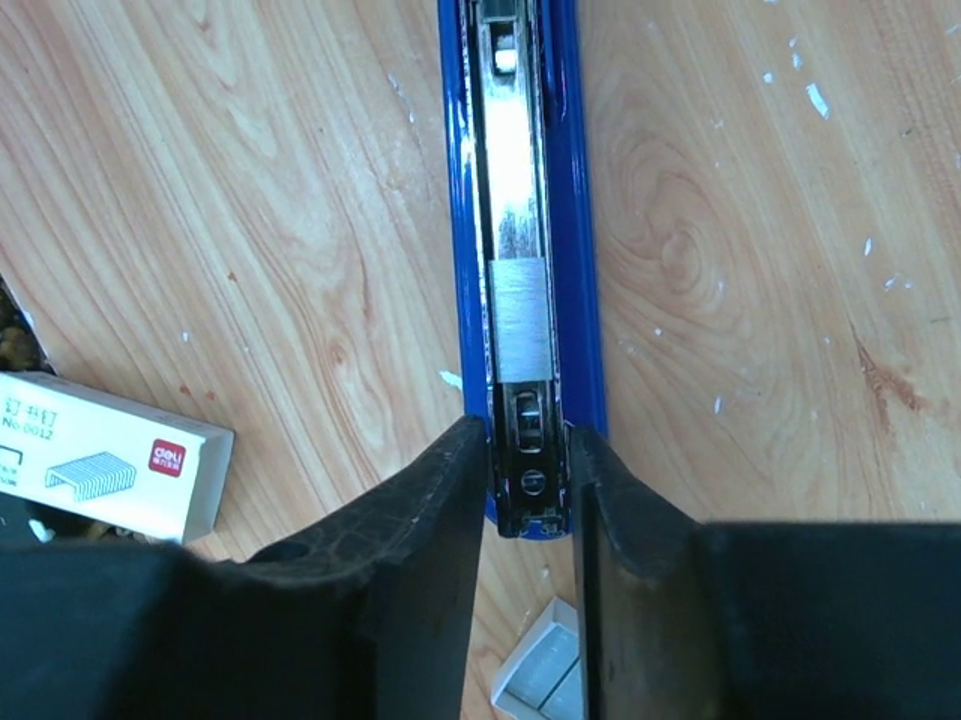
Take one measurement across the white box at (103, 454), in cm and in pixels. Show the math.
True span ~ 3.0 cm
Edge pixels: (86, 514), (121, 398)
Span in the image = sqrt((121 - 86)**2 + (514 - 398)**2) = 121 px
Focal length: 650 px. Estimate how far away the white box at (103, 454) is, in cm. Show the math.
Depth = focal length * true span / span in the image = 650 * 3.0 / 121 = 16.1 cm
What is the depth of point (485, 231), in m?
0.136
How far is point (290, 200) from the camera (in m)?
0.164
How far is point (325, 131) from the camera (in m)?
0.161
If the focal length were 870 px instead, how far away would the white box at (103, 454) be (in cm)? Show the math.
Depth = focal length * true span / span in the image = 870 * 3.0 / 121 = 21.6 cm
